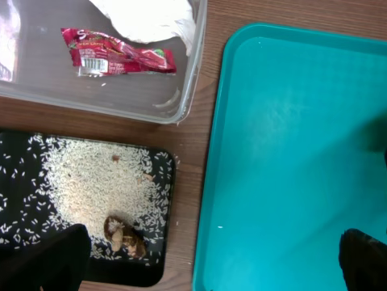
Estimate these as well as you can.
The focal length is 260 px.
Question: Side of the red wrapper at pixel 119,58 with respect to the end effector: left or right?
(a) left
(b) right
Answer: (a) left

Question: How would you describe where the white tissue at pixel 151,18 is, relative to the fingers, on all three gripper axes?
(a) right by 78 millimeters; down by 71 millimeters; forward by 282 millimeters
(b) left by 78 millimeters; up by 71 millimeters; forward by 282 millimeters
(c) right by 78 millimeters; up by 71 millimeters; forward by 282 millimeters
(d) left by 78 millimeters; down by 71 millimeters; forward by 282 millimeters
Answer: (b) left by 78 millimeters; up by 71 millimeters; forward by 282 millimeters

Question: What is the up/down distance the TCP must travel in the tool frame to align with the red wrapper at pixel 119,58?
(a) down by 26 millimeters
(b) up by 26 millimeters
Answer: (b) up by 26 millimeters

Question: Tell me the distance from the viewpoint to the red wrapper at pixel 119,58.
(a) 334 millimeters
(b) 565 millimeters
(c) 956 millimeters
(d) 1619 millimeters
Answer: (a) 334 millimeters

